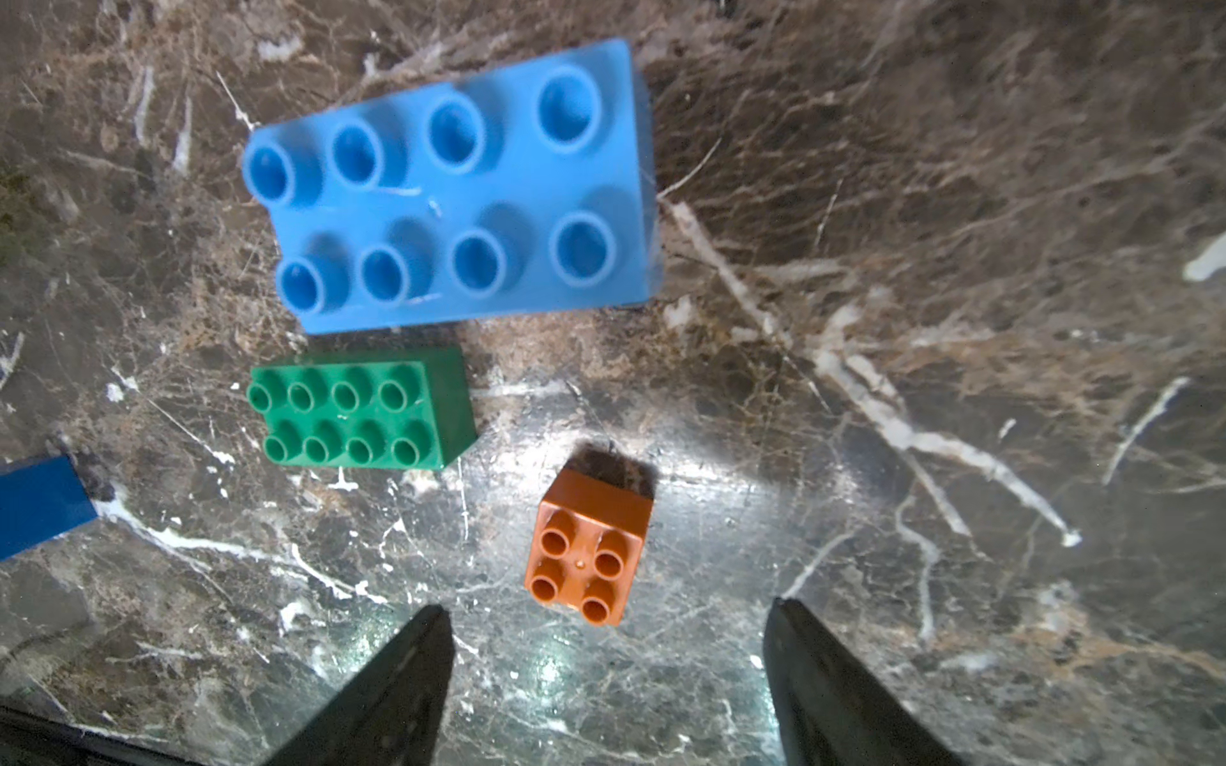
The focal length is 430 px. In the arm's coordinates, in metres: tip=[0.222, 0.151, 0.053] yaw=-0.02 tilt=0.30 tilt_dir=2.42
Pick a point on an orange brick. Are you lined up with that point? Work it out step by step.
Orange brick: pixel (589, 553)
Where the gripper would land: (636, 545)
Offset right in the picture ≈ -0.014 m
Offset up in the picture ≈ -0.005 m
Picture right, in the arm's axes = (cos(yaw), sin(yaw)) = (cos(-0.02), sin(-0.02)) = (1.000, -0.020)
Picture up, in the arm's axes = (-sin(yaw), cos(yaw)) = (0.020, 1.000)
Move = offset right × picture right + offset up × picture up = -0.014 × (1.000, -0.020) + (-0.005) × (0.020, 1.000) = (-0.014, -0.005) m
Goal = tip + move = (0.222, 0.151) + (-0.014, -0.005) = (0.208, 0.146) m
Distance to move = √((-0.014)² + (-0.005)²) = 0.015 m
Lined up (within 0.02 m)? 0.015 < 0.02, so yes
